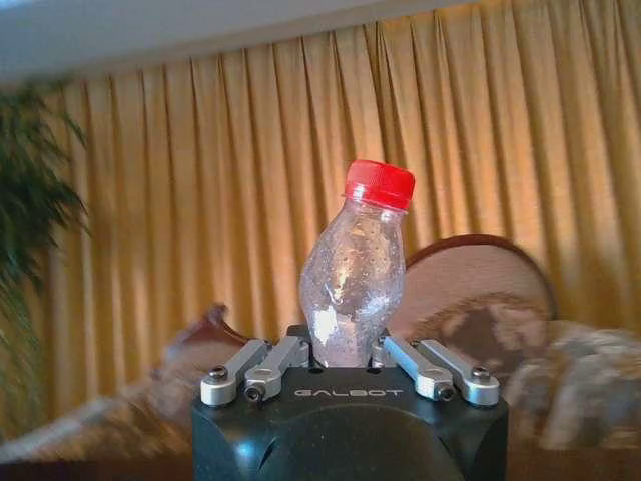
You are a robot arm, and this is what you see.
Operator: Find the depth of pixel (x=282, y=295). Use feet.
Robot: 7.3 feet
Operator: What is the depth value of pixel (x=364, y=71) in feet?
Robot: 7.2 feet
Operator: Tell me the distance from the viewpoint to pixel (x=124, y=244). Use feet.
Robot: 7.9 feet
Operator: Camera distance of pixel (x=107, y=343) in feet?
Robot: 7.8 feet
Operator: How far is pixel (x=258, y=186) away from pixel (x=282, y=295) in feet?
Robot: 2.1 feet
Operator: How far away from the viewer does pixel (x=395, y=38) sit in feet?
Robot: 7.3 feet
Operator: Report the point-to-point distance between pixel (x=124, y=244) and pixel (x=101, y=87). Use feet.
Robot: 3.3 feet
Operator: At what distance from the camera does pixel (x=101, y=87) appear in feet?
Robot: 8.1 feet
